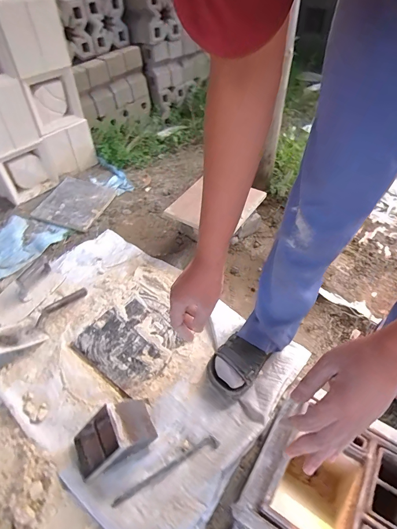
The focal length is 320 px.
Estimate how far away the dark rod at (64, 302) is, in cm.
95.5
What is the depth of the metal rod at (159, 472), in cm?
66.6
